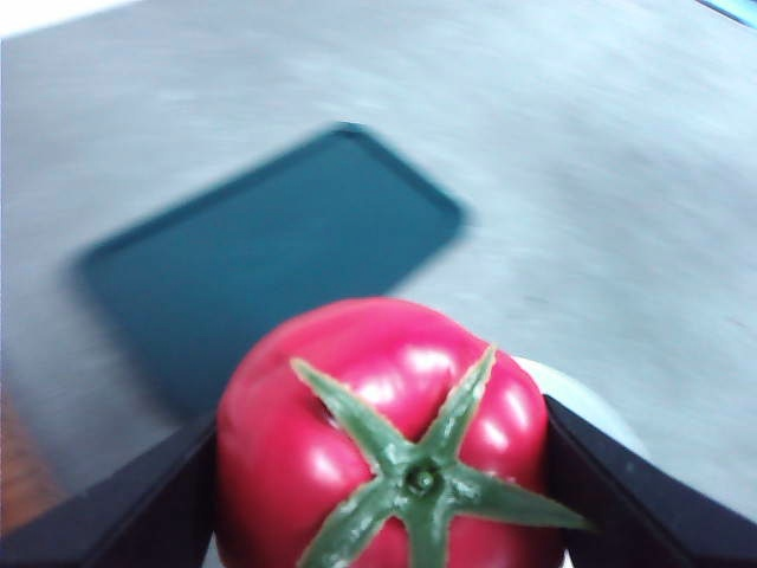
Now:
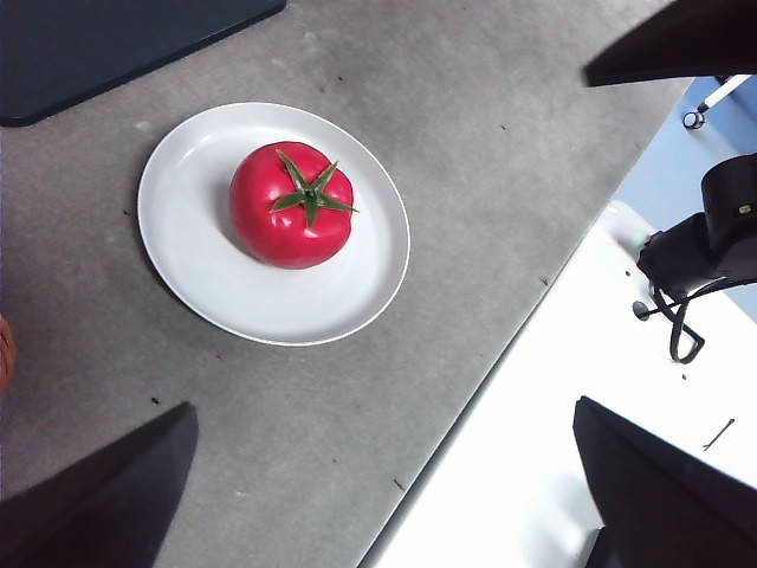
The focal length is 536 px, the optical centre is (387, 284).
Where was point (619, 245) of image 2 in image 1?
out of view
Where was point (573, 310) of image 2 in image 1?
out of view
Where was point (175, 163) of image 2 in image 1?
hidden
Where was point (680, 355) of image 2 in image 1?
out of view
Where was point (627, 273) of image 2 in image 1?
out of view
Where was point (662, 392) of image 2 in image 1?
out of view
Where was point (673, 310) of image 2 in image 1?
out of view
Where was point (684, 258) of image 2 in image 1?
out of view
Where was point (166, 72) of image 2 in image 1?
hidden
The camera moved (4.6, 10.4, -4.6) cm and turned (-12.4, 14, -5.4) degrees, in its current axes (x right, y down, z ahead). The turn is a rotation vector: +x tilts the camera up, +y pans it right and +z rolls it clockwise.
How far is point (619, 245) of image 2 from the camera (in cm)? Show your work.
In image 1: out of view, so can't triangulate
Estimated depth ≈ 53.0 cm
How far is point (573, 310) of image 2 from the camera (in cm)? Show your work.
In image 1: out of view, so can't triangulate
Estimated depth ≈ 47.1 cm
